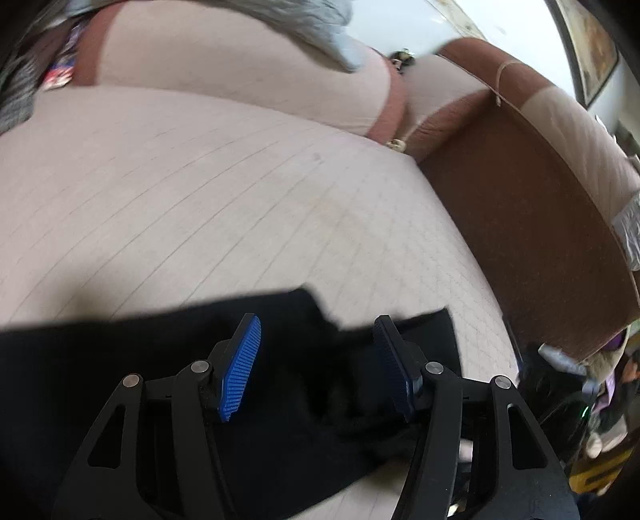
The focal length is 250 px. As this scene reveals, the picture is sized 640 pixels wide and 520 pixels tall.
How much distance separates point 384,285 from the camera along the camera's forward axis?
264mm

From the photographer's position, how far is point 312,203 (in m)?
0.280

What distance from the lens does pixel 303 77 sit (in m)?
0.389

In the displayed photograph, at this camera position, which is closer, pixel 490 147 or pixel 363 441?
pixel 363 441

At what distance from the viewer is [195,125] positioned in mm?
261

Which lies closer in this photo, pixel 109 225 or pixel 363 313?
pixel 109 225

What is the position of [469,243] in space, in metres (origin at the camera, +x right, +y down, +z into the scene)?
(0.389, -0.043, 0.538)

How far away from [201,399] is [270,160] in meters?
0.285

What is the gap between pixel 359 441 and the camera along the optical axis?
5.16 inches

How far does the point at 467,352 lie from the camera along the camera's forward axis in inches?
10.84

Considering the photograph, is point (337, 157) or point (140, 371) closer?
point (140, 371)

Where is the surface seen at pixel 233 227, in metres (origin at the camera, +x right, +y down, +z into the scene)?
(-0.073, -0.030, 0.209)

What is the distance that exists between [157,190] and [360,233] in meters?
0.229

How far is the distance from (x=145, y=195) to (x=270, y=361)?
0.178 meters

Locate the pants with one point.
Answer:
(80,373)

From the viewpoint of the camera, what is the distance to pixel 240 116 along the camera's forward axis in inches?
12.71

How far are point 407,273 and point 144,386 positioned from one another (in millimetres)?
295

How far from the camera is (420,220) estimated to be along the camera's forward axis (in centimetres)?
40.5
